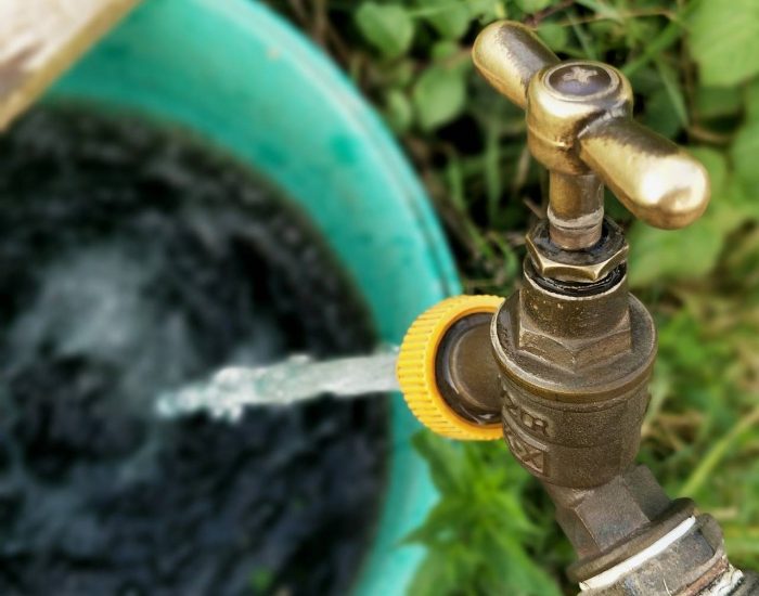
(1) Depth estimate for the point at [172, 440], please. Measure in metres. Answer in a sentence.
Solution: Looking through the camera, the point at [172, 440] is about 0.528 metres away.
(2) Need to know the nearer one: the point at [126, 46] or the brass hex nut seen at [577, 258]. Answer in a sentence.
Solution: Between the point at [126, 46] and the brass hex nut seen at [577, 258], the lens is nearest to the brass hex nut seen at [577, 258].
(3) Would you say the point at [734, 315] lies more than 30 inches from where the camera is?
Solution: no
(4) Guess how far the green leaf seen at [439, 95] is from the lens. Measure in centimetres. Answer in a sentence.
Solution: Relative to the camera, the green leaf seen at [439, 95] sits at a depth of 48.9 centimetres.
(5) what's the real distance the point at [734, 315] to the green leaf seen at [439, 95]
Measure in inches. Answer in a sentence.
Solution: The straight-line distance between the point at [734, 315] and the green leaf seen at [439, 95] is 6.2 inches.
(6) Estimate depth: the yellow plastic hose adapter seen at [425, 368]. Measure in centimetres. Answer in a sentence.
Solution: The yellow plastic hose adapter seen at [425, 368] sits 34.2 centimetres from the camera.
